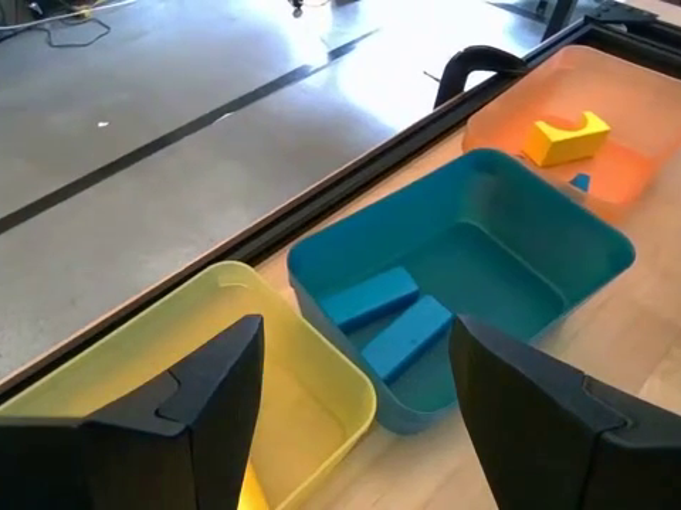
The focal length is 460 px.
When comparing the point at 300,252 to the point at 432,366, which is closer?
the point at 300,252

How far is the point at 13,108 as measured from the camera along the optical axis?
184.0 centimetres

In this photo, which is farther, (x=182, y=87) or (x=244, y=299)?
(x=182, y=87)

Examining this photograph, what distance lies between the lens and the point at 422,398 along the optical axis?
0.290 metres

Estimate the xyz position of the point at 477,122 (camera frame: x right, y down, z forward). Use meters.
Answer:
(0.107, -0.105, 0.373)

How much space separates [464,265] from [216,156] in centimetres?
149.1

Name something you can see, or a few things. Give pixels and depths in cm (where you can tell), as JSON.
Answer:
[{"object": "yellow arch", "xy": [568, 138], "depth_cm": 41.0}, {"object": "small blue block", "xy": [579, 180]}, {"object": "yellow tray", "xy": [268, 340]}]

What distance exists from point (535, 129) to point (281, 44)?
6.833 feet

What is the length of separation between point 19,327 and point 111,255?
12.71 inches

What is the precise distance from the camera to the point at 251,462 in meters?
0.261

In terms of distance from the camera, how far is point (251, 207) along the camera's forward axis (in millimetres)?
1531

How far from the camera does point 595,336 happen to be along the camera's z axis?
326 millimetres

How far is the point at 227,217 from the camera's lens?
1.497 metres

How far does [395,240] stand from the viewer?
342mm

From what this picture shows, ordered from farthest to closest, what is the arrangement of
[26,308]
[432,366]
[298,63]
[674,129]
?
[298,63], [26,308], [674,129], [432,366]

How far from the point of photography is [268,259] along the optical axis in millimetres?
350

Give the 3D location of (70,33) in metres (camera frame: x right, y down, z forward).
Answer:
(-1.388, -1.142, 2.244)

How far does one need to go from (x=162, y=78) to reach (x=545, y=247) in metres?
2.071
